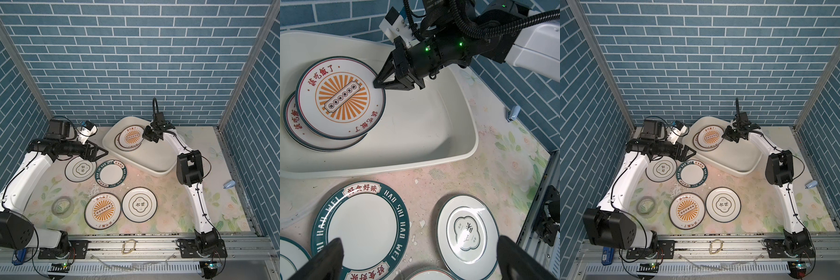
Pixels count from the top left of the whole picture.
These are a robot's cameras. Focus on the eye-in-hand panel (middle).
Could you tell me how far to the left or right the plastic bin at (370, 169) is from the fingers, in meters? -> About 0.083 meters left, I think.
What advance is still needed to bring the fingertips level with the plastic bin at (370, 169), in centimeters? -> Roughly 17.9 centimeters ahead of the tips.
